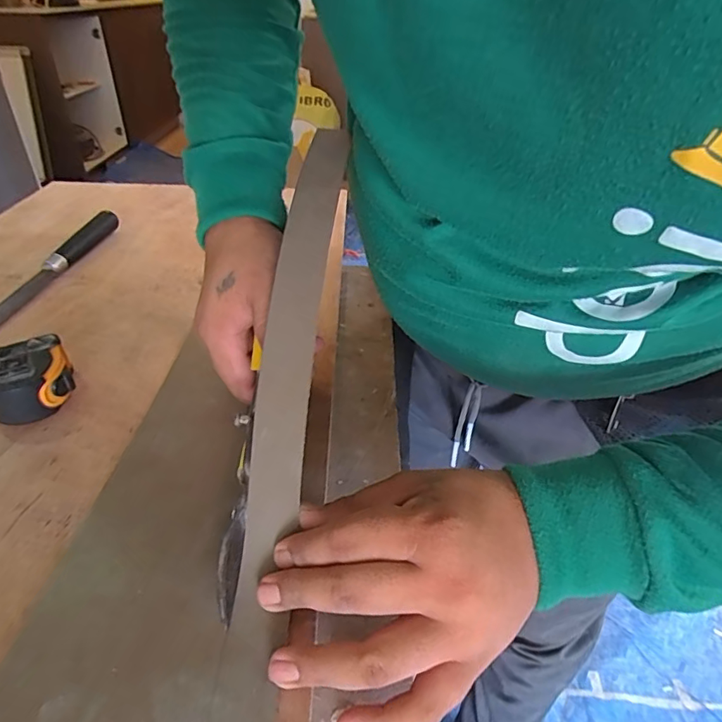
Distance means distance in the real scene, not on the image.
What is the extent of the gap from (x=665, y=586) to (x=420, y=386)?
12.71 inches

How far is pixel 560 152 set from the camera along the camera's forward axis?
0.18 meters

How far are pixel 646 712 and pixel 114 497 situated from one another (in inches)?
42.26

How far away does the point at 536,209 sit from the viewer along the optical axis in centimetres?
20.7

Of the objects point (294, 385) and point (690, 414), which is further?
point (690, 414)

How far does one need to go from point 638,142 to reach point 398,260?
0.16 metres

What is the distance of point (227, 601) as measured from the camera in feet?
0.77

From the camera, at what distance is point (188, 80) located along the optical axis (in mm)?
339

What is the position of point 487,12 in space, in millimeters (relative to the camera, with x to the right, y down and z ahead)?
(43, -119, 172)

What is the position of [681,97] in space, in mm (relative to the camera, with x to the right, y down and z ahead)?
(91, -75, 146)

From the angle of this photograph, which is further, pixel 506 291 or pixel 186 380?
pixel 186 380

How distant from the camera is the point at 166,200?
688 mm

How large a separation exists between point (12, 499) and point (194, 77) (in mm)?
302

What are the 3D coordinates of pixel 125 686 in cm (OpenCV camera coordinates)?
(-10.4, 14.4, 20.7)

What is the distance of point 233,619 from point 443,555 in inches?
4.31

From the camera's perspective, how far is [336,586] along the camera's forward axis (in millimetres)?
211

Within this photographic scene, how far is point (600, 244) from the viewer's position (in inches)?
7.89

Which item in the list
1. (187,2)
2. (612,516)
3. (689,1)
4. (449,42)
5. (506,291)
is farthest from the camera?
(187,2)

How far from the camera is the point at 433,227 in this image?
0.882 ft

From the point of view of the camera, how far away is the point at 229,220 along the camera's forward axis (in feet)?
1.03

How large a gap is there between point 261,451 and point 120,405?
0.539ft

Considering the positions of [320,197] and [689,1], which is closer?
[689,1]

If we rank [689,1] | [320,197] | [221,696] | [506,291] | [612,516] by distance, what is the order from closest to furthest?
[689,1] < [221,696] < [612,516] < [506,291] < [320,197]
